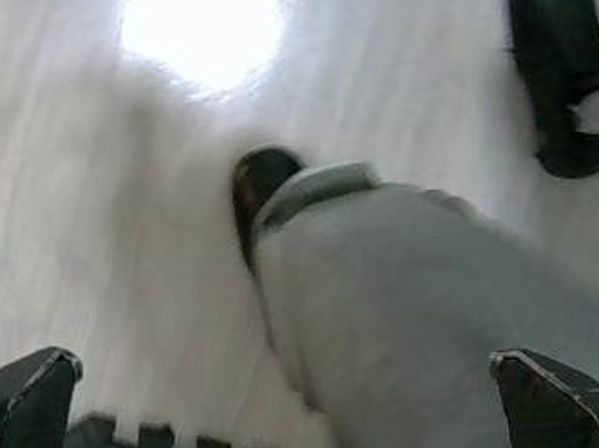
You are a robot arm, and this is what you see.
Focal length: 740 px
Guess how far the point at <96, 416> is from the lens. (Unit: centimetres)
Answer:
62.2 centimetres
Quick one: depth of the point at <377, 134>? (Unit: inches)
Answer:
24.4 inches
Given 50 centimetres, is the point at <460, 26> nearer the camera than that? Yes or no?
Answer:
No
